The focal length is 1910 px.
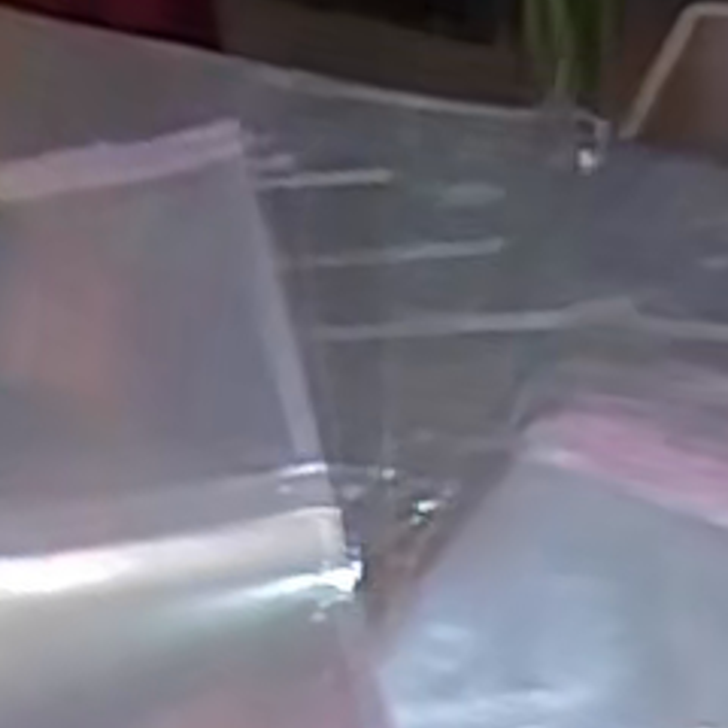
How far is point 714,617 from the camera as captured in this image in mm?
704

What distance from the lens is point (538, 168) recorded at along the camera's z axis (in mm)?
955

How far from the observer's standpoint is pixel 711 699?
67.3cm

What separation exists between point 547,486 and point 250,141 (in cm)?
30.2

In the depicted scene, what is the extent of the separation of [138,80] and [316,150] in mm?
161

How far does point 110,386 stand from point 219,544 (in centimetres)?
13.5

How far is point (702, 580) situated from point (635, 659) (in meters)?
0.05

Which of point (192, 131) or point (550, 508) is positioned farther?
point (192, 131)

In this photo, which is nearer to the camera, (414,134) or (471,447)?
(471,447)

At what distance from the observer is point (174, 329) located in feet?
2.85

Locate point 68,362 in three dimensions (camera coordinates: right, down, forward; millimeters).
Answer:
(-132, -1, 855)

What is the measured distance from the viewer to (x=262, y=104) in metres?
1.01

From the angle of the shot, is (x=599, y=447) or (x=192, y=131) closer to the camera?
(x=599, y=447)

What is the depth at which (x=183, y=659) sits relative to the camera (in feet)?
2.28

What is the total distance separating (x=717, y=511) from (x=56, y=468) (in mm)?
272

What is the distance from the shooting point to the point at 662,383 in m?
0.81

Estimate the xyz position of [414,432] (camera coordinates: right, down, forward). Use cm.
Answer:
(2.1, 2.9, 80.4)

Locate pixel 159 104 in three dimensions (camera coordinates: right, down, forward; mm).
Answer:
(-112, -141, 1061)

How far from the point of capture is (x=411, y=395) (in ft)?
2.68

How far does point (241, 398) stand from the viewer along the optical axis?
0.82 m

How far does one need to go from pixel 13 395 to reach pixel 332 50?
1.89 m
